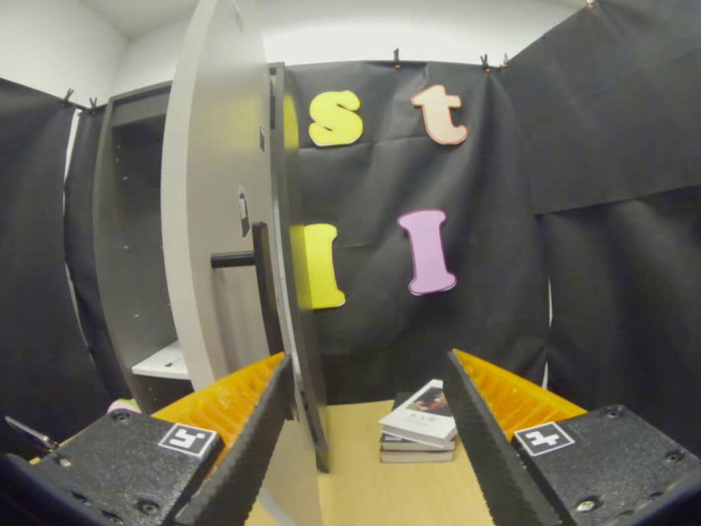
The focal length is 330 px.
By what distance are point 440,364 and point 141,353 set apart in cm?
83.6

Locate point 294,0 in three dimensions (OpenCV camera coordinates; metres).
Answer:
(-0.323, -1.514, 1.056)

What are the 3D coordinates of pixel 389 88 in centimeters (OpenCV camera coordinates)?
(13.2, -69.7, 95.1)

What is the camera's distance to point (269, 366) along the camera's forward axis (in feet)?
0.474

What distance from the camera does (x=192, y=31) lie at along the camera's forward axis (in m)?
0.131

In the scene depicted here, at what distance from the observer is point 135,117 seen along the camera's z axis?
0.448m

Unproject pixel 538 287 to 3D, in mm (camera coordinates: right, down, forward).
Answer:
(608, 103, 897)

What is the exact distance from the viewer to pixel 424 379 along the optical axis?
0.941 m

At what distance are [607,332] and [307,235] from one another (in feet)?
3.124

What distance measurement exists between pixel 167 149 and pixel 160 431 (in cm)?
14.8

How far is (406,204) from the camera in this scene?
36.62 inches

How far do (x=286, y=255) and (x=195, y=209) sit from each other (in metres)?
0.339

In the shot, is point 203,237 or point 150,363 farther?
point 150,363

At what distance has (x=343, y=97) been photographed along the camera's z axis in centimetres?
93.4

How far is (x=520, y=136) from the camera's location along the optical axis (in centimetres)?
89.4

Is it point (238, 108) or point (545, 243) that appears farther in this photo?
point (545, 243)

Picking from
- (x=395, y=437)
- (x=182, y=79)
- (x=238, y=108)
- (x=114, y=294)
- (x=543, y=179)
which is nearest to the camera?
(x=182, y=79)

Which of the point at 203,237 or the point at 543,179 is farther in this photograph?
the point at 543,179

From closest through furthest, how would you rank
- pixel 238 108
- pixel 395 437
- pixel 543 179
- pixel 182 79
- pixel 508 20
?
pixel 182 79, pixel 238 108, pixel 395 437, pixel 543 179, pixel 508 20

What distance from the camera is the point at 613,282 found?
2.085 feet

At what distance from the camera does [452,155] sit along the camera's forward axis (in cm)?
92.5

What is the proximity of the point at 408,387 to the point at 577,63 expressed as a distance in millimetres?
1272

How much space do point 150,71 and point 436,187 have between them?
149.6 cm
